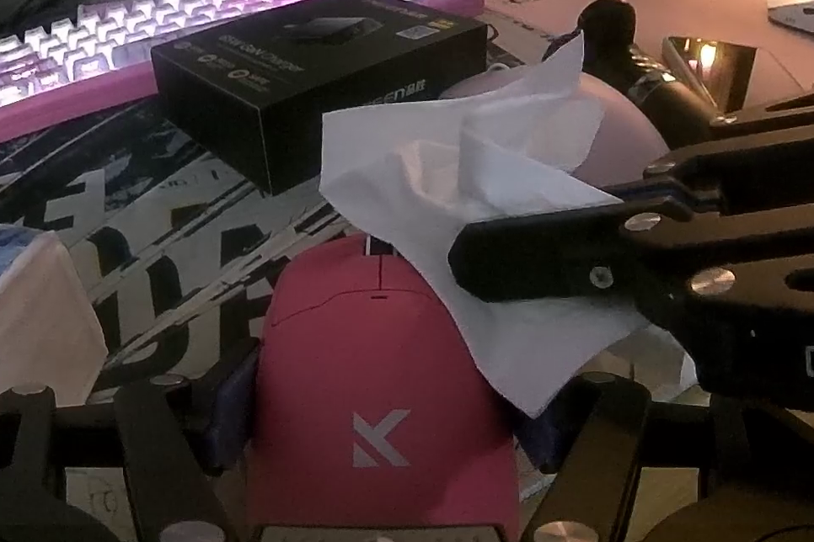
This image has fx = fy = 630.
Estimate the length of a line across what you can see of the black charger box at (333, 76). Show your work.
True size: about 14.8 cm
Opposite edges: (184, 131), (480, 22)
Apparent size = sqrt((480 - 184)^2 + (131 - 22)^2) = 315 px
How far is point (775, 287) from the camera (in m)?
0.076
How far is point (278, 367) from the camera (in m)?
0.127
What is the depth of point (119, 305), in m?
0.193
